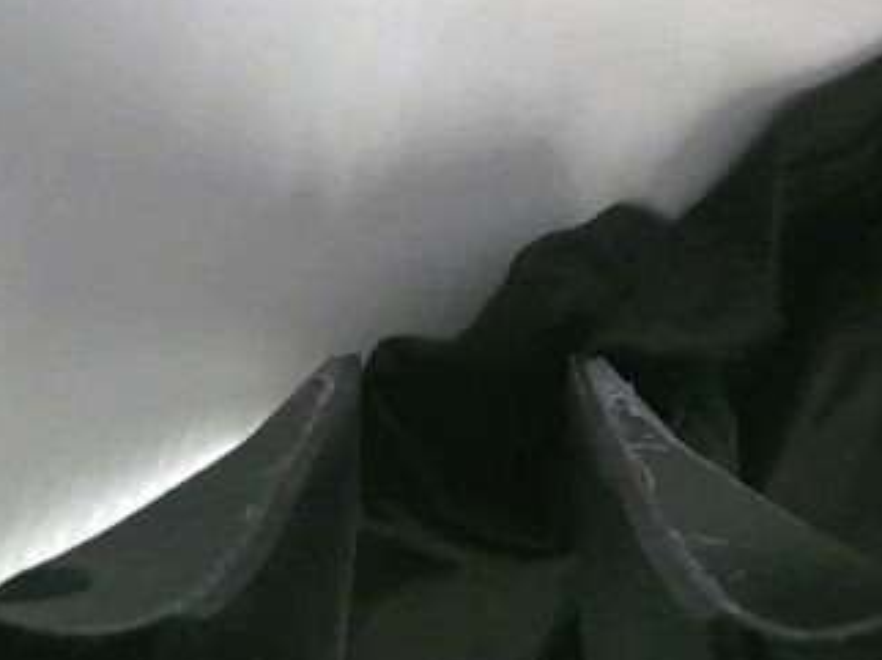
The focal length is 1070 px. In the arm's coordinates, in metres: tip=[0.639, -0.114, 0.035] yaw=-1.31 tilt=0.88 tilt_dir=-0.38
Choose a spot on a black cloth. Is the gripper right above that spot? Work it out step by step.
Black cloth: at (877, 324)
Spot straight below the gripper: (435, 364)
Offset right in the picture ≈ 0.091 m
Offset up in the picture ≈ -0.008 m (measured parallel to the ground, though from here the point appears above the landing spot)
Picture right, in the arm's axes = (cos(yaw), sin(yaw)) = (cos(-1.31), sin(-1.31)) = (0.258, -0.966)
Picture up, in the arm's axes = (-sin(yaw), cos(yaw)) = (0.966, 0.258)
Move = offset right × picture right + offset up × picture up = 0.091 × (0.258, -0.966) + (-0.008) × (0.966, 0.258) = (0.016, -0.090) m
Target = tip + move = (0.639, -0.114) + (0.016, -0.090) = (0.655, -0.204) m
Length of the move = √(0.016² + (-0.090)²) = 0.091 m
Lined up (within 0.02 m)? 0.091 ≥ 0.02, so no
